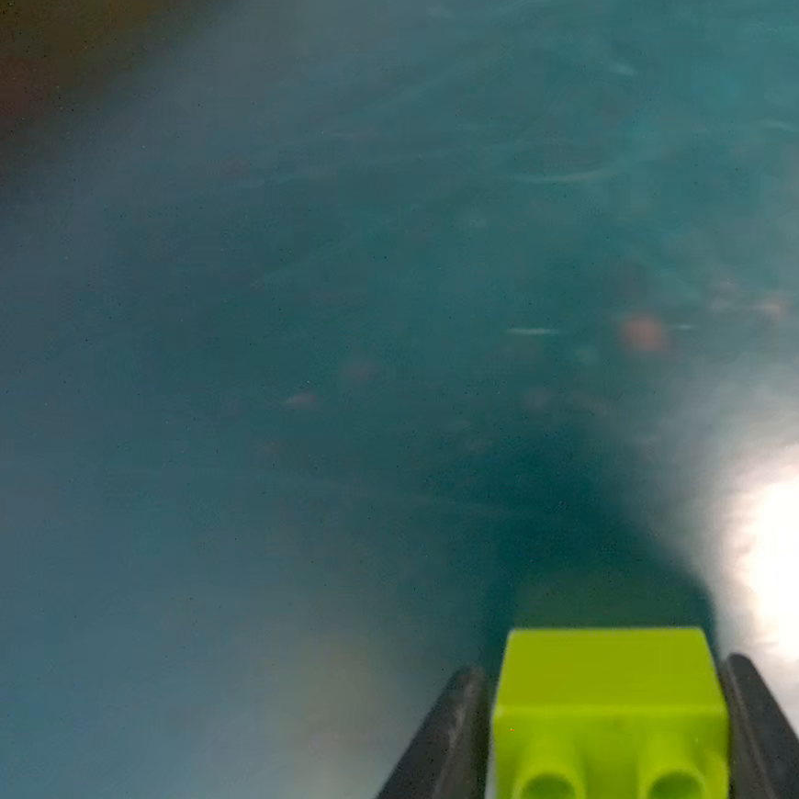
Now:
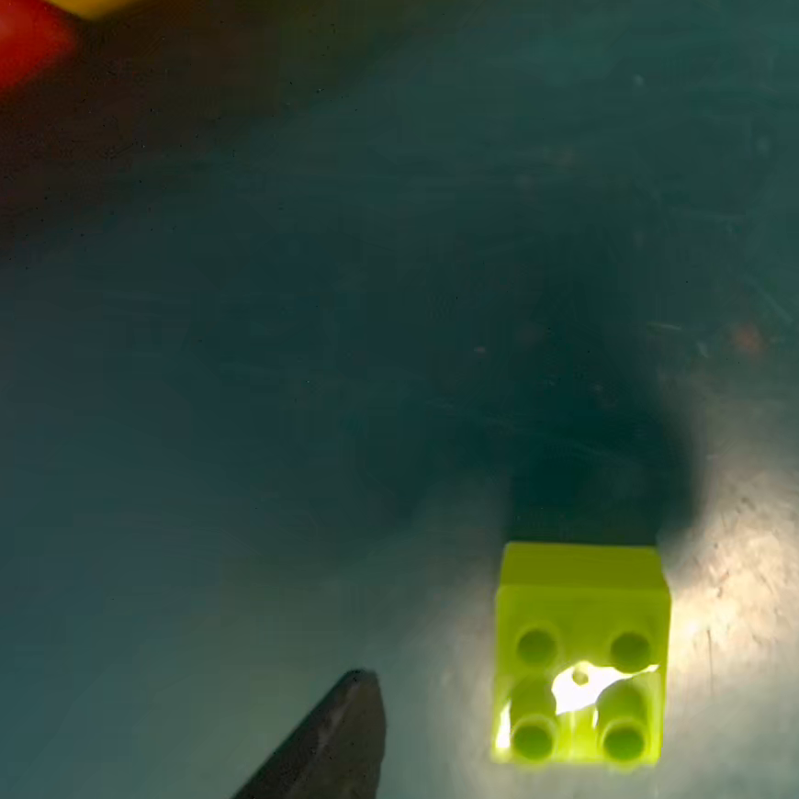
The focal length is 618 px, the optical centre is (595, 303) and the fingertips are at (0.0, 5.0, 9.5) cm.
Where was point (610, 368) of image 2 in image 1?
[464, 398]
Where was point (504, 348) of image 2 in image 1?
[332, 394]
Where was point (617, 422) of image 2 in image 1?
[494, 466]
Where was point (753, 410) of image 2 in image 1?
[665, 424]
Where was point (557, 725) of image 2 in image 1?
out of view
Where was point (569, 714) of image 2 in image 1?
out of view
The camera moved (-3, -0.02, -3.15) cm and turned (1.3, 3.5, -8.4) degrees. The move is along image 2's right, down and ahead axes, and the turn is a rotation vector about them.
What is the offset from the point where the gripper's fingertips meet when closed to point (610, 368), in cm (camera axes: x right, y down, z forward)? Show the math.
Same point in image 1: (464, 398)
Lens distortion: small
Corrected for the turn = (464, 398) rotated by (-1.3, -3.5, 8.4) degrees = (410, 391)
Disparity in x = 410 − 610 = -200 px
Pixels from centre = 410 − 595 = -185 px
Depth = (focal length × move right − pixels from centre × move ahead) ÷ disparity = (618 × (-3) − (-185) × (-3.15)) ÷ (-200) = (-1854 − 582.75) ÷ (-200) = -2436.75 ÷ (-200) = 12.2 cm
Right of the camera = (x − centre x) × depth ÷ focal length = (610 − 595) × 12.2 ÷ 618 = 0.3 cm
Down from the camera = (y − centre y) × depth ÷ focal length = (368 − 303) × 12.2 ÷ 618 = 1.3 cm
From the fingertips = (right, down, depth) − fingertips = (0.3, 1.3, 12.2) − (0.0, 5.0, 9.5) = (0.3, -3.7, 2.7) cm
Between the fingers? no
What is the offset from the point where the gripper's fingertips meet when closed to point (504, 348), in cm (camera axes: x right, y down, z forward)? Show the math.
Same point in image 1: (332, 394)
Lens distortion: small
Corrected for the turn = (332, 394) rotated by (-1.3, -3.5, 8.4) degrees = (273, 368)
Disparity in x = 273 − 504 = -231 px
Pixels from centre = 273 − 595 = -322 px
Depth = (focal length × move right − pixels from centre × move ahead) ÷ disparity = (618 × (-3) − (-322) × (-3.15)) ÷ (-231) = (-1854 − 1014.3) ÷ (-231) = -2868.3 ÷ (-231) = 12.4 cm
Right of the camera = (x − centre x) × depth ÷ focal length = (504 − 595) × 12.4 ÷ 618 = -1.8 cm
Down from the camera = (y − centre y) × depth ÷ focal length = (348 − 303) × 12.4 ÷ 618 = 0.9 cm
From the fingertips = (right, down, depth) − fingertips = (-1.8, 0.9, 12.4) − (0.0, 5.0, 9.5) = (-1.8, -4.1, 2.9) cm
Between the fingers? no
